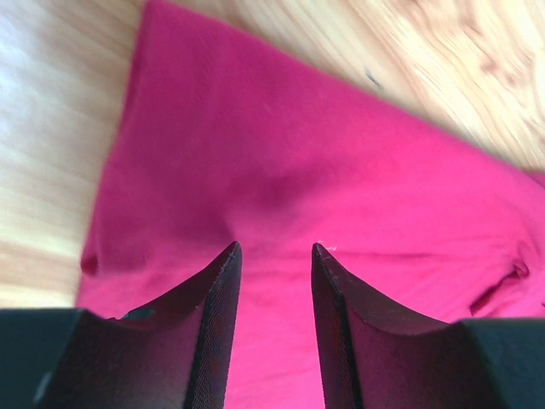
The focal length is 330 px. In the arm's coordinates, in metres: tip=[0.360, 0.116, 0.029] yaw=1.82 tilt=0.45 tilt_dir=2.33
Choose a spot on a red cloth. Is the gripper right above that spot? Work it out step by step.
Red cloth: pixel (247, 146)
Spot straight below the gripper: (262, 228)
Error right in the image ≈ -0.005 m
Error up in the image ≈ 0.045 m
Image right, in the arm's axes = (cos(yaw), sin(yaw)) = (cos(1.82), sin(1.82)) = (-0.247, 0.969)
Image up, in the arm's axes = (-sin(yaw), cos(yaw)) = (-0.969, -0.247)
Move = error right · image right + error up · image up = -0.005 · (-0.247, 0.969) + 0.045 · (-0.969, -0.247) = (-0.042, -0.016) m
New position = tip + move = (0.360, 0.116) + (-0.042, -0.016) = (0.318, 0.100) m
Length of the move = √((-0.042)² + (-0.016)²) = 0.045 m
Lined up (within 0.02 m)? 0.045 ≥ 0.02, so no
